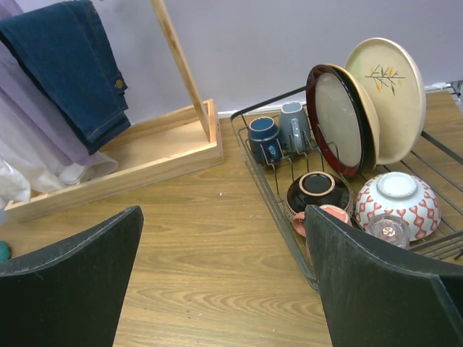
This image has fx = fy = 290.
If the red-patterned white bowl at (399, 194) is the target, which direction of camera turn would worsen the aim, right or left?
left
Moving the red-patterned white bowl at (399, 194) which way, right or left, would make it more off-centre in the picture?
right
